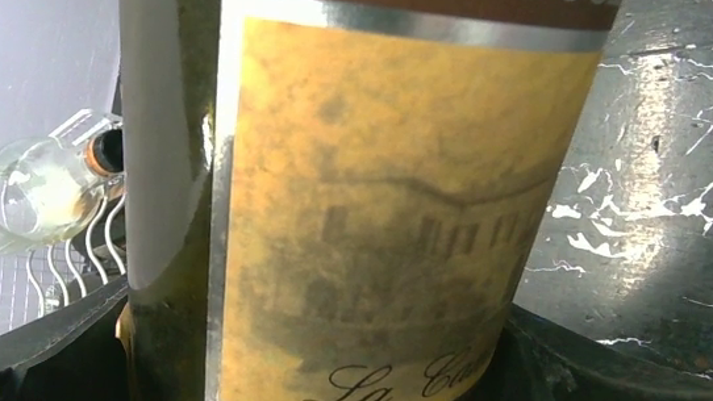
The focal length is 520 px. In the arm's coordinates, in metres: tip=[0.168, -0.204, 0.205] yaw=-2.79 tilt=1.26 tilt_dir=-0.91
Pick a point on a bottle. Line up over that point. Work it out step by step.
Bottle: at (42, 188)
Going straight down, the gripper lands at: (539, 311)
Offset right in the image ≈ -0.338 m
Offset up in the image ≈ 0.109 m
Image right, in the arm's axes = (cos(yaw), sin(yaw)) = (cos(-2.79), sin(-2.79)) = (-0.939, -0.344)
Image up, in the arm's axes = (-sin(yaw), cos(yaw)) = (0.344, -0.939)
Move = offset right × image right + offset up × image up = -0.338 × (-0.939, -0.344) + 0.109 × (0.344, -0.939) = (0.355, 0.014) m
Goal = tip + move = (0.168, -0.204) + (0.355, 0.014) = (0.523, -0.190) m
Distance to move = √(0.355² + 0.014²) = 0.355 m
Lined up already (within 0.02 m)? 0.355 ≥ 0.02, so no
